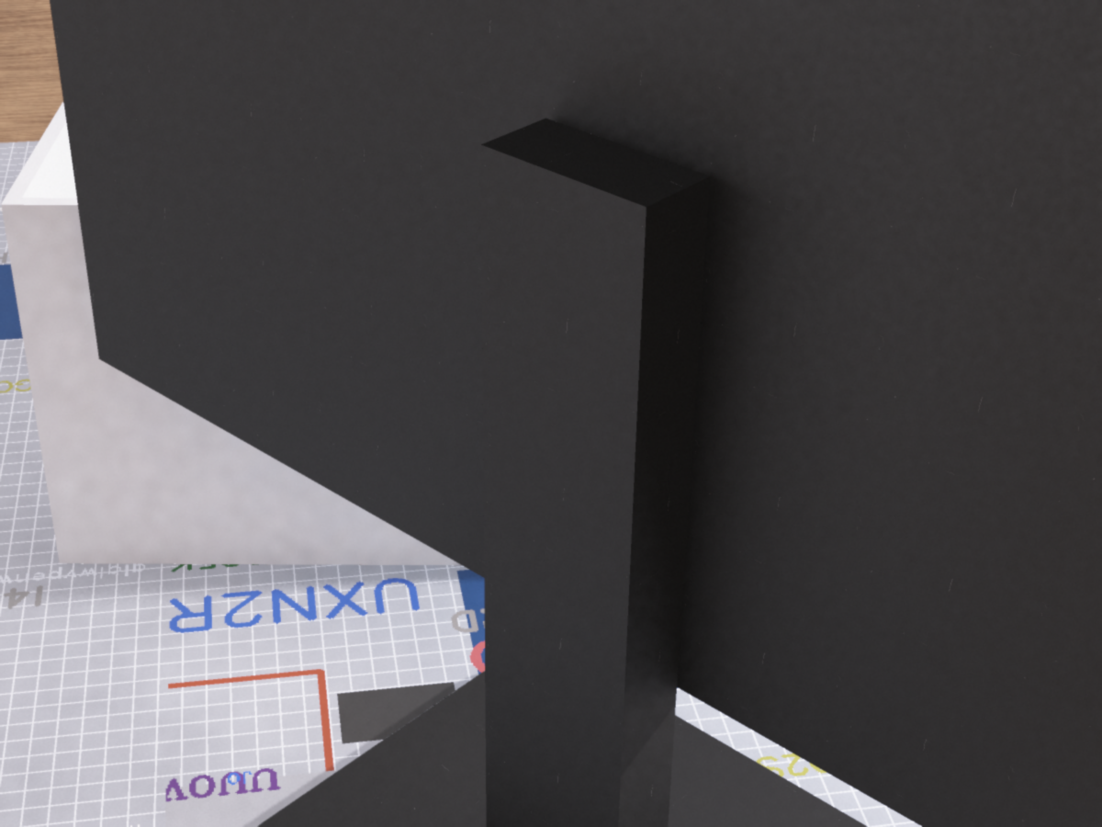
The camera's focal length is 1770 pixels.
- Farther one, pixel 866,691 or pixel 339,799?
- Pixel 339,799
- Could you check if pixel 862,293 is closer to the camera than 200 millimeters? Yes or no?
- No
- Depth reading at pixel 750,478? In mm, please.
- About 474 millimeters
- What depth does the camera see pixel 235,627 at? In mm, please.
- About 732 millimeters
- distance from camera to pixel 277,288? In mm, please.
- About 590 millimeters
